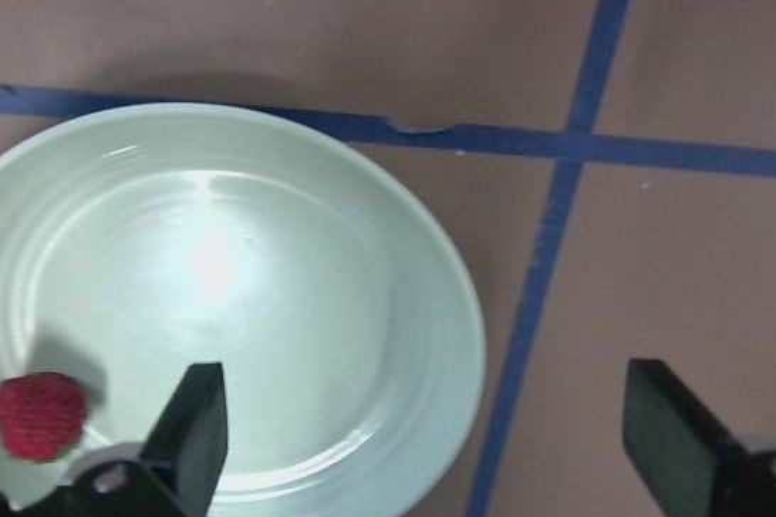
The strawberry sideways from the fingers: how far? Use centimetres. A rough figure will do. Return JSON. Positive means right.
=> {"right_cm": -13}
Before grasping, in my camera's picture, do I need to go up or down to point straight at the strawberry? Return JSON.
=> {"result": "down"}
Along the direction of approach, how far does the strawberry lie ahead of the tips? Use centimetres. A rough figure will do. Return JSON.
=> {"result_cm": 6}
